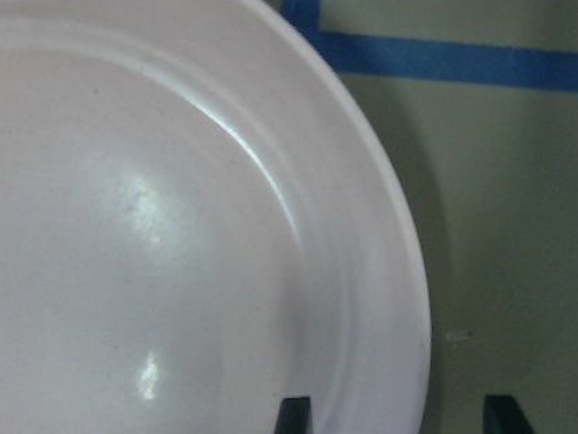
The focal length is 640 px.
[request] From this vantage point, how far off is the spot at (220, 204)?
[reply] 172 mm.
[request] Okay, the spot at (406, 281) versus the spot at (156, 299): which one's closer to the camera?
[reply] The spot at (406, 281).
[request] For this image, determine the depth of the spot at (395, 352).
[reply] 157 mm.
[request] The spot at (551, 332) is how far from the camera?
[reply] 170 mm.
[request] The spot at (156, 299) is how far from the spot at (551, 332)?
[reply] 109 mm.
[request] I want to know how far the spot at (87, 117) is from the camera.
[reply] 171 mm.
[request] Give me the range from the camera to the spot at (376, 324).
[reply] 160 mm.
[request] Determine the distance from the spot at (220, 204) to the spot at (87, 117).
[reply] 41 mm.
